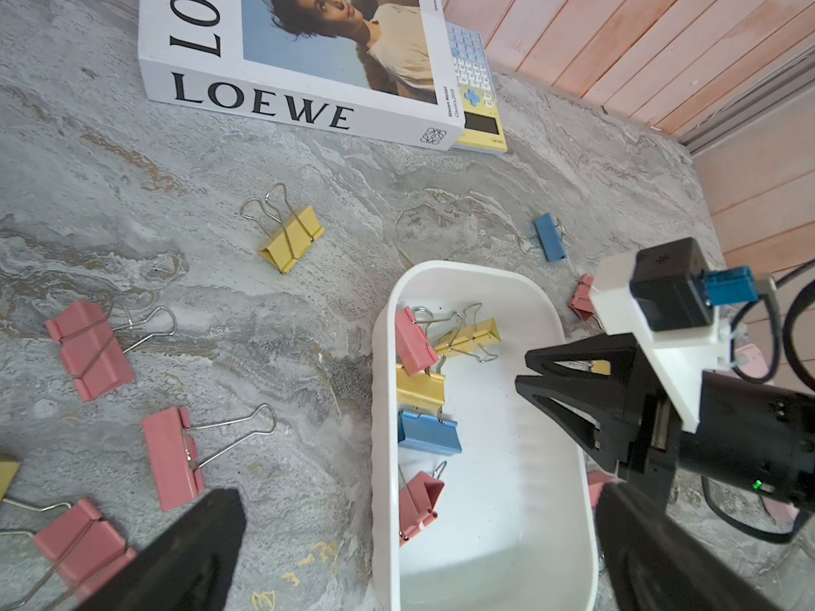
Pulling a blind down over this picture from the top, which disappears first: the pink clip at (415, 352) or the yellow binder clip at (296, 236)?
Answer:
the yellow binder clip
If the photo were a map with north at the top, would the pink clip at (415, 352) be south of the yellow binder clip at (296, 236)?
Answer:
yes
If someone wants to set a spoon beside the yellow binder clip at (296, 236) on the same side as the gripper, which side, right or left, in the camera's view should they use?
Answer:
right
